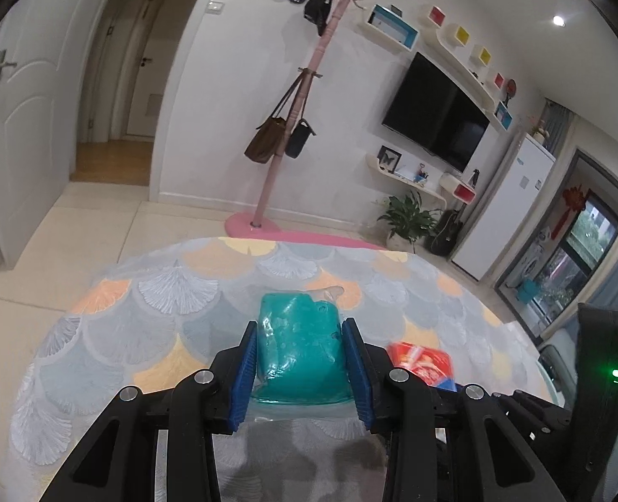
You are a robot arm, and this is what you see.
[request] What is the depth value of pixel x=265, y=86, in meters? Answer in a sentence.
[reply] Relative to the camera, pixel x=265, y=86 sits at a depth of 1.246 m.
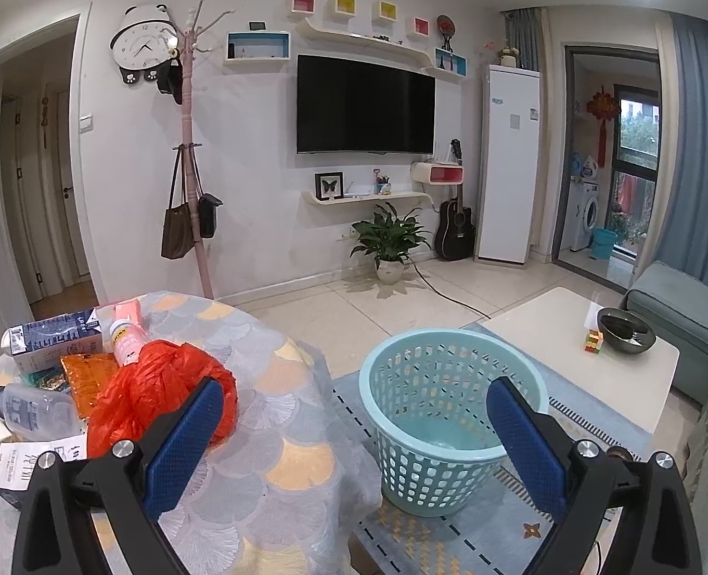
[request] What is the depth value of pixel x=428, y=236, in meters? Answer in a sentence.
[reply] Relative to the camera, pixel x=428, y=236 sits at a depth of 2.577 m.
